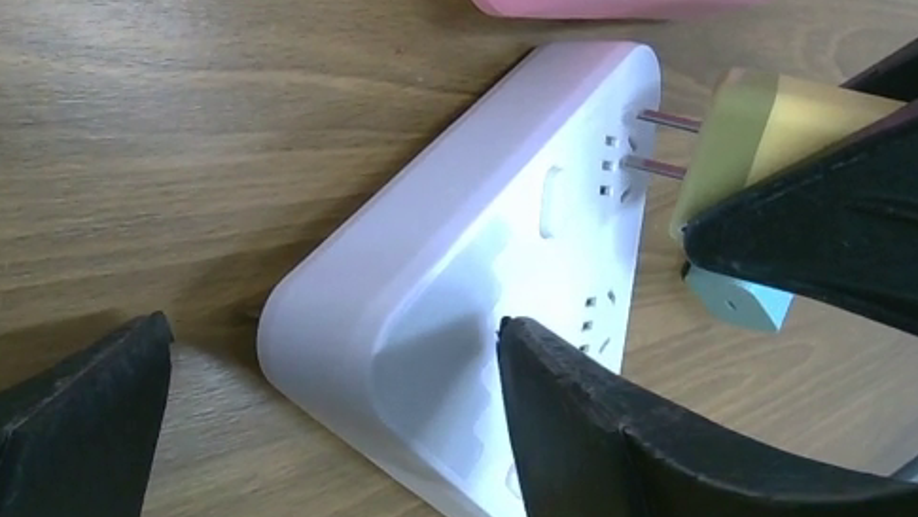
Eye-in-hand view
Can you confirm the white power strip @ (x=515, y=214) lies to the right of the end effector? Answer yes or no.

Yes

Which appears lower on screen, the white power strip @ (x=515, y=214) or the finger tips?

The finger tips

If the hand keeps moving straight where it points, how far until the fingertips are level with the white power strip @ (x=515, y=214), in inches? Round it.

1

